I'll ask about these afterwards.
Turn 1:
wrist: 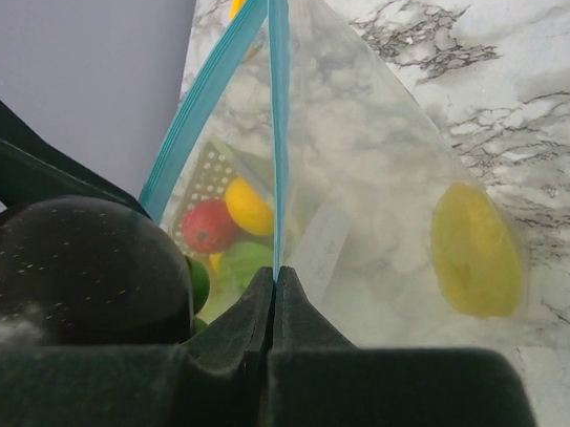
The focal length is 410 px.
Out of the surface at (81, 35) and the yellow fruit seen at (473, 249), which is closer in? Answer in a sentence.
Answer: From the camera's viewpoint, the closer of the surface at (81, 35) and the yellow fruit seen at (473, 249) is the yellow fruit seen at (473, 249).
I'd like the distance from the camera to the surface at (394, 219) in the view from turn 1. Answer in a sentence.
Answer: The camera's distance to the surface at (394, 219) in the view from turn 1 comes out to 38.3 cm.
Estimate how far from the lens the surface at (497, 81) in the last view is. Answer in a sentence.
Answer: The range from the camera to the surface at (497, 81) in the last view is 32.4 cm.
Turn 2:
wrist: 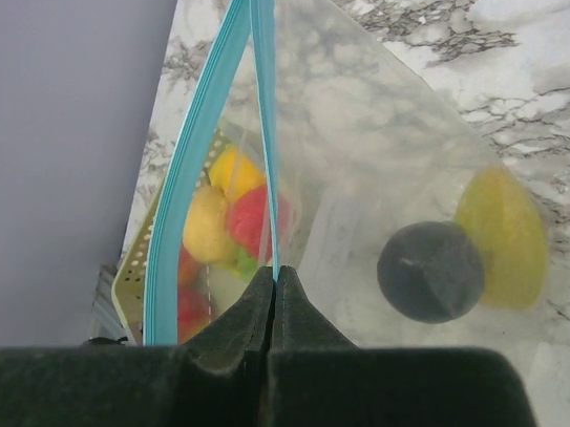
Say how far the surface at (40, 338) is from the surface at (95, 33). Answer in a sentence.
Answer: The estimated distance from the surface at (95, 33) to the surface at (40, 338) is 52.5 cm.
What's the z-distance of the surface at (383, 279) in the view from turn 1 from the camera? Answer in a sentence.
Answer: From where the picture was taken, the surface at (383, 279) in the view from turn 1 is about 38.6 cm away.
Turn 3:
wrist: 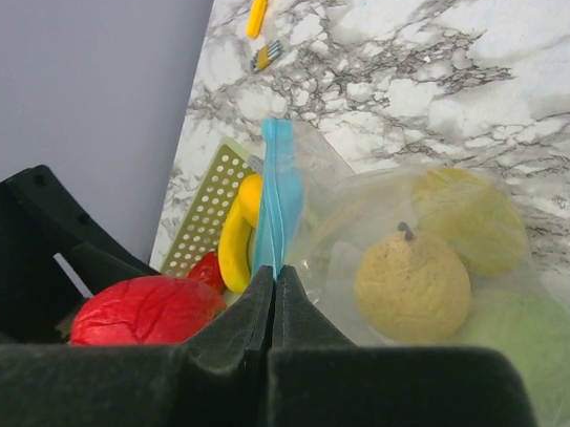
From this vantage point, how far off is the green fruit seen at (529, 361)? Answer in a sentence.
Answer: The green fruit seen at (529, 361) lies at roughly 24.5 cm from the camera.
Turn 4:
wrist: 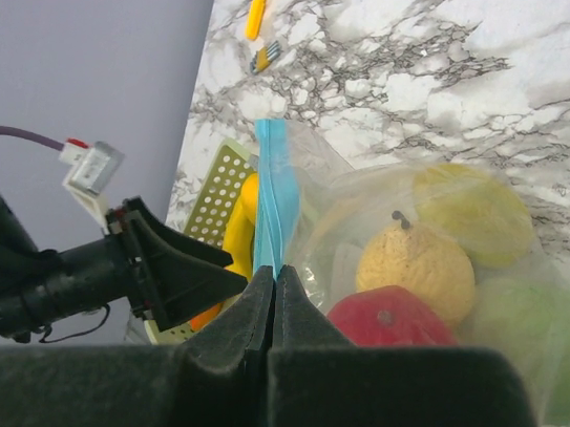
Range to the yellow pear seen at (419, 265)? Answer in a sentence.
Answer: The depth of the yellow pear seen at (419, 265) is 22.4 cm.
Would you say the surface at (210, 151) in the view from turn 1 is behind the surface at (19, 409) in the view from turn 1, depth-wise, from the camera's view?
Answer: yes
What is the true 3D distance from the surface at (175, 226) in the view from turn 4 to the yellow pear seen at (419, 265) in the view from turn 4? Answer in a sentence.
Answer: The distance from the surface at (175, 226) in the view from turn 4 to the yellow pear seen at (419, 265) in the view from turn 4 is 56.6 cm.
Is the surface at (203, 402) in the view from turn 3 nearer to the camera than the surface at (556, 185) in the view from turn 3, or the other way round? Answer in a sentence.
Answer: Depth-wise, of the surface at (556, 185) in the view from turn 3 and the surface at (203, 402) in the view from turn 3, the nearer is the surface at (203, 402) in the view from turn 3.
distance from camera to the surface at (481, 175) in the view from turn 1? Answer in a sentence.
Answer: The distance from the camera to the surface at (481, 175) in the view from turn 1 is 32.6 cm.
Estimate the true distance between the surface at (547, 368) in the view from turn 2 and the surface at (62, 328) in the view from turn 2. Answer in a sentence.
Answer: distance from the surface at (547, 368) in the view from turn 2 to the surface at (62, 328) in the view from turn 2 is roughly 75.9 cm
